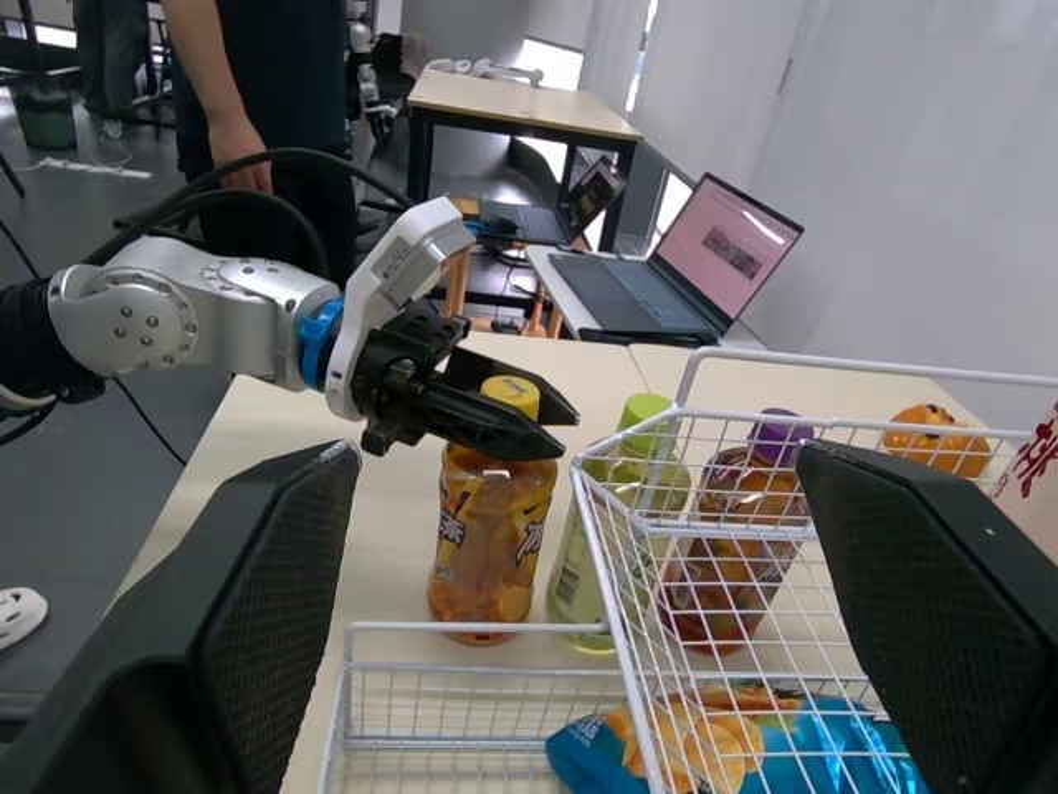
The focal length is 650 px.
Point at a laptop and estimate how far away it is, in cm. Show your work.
Pixel: (724, 240)
Edge pixels: (596, 317), (787, 219)
Size in pixels = sqrt((787 - 596)^2 + (317 - 219)^2) = 215 px
Actual size: about 35.7 cm
Distance from the camera = focal length * actual size / size in pixels = 650 * 35.7 / 215 = 107.9 cm
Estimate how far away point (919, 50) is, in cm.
92.7
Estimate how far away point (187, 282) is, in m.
0.30
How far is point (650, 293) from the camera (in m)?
1.19
